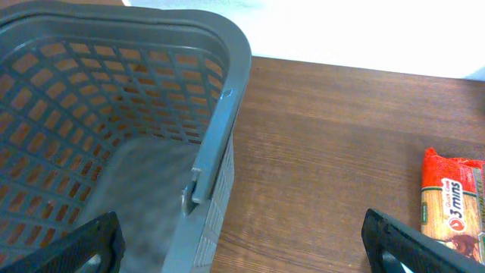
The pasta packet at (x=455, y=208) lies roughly 15.9 in from the fingertips.
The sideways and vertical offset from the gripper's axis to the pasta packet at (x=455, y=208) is 12.0 in to the right and 6.9 in down.
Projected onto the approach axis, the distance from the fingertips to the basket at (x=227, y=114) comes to 3.8 in.
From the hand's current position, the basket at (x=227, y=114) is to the left.
